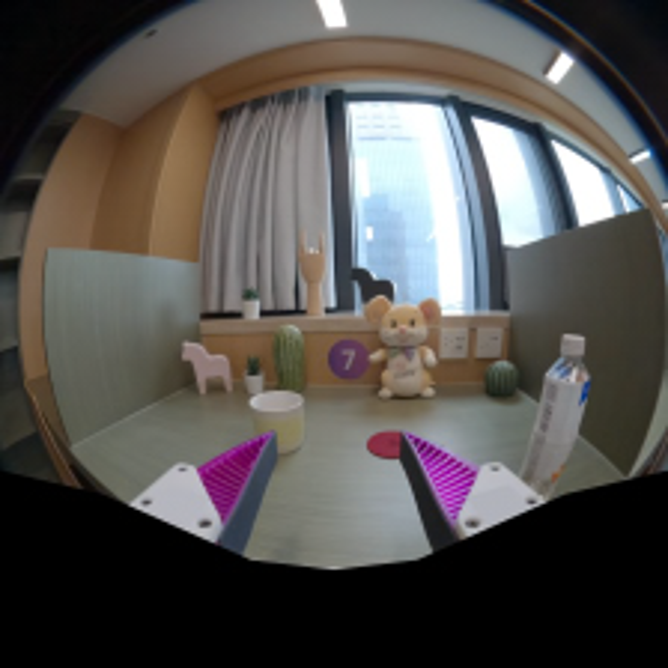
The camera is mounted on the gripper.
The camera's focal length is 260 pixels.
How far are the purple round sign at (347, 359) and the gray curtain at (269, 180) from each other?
About 859 millimetres
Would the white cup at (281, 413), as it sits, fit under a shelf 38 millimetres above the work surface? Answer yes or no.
No
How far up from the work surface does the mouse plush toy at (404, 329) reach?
About 230 millimetres
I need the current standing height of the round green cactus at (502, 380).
About 86 millimetres
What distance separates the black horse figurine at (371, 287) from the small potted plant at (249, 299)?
About 376 millimetres
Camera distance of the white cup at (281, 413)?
About 380 millimetres
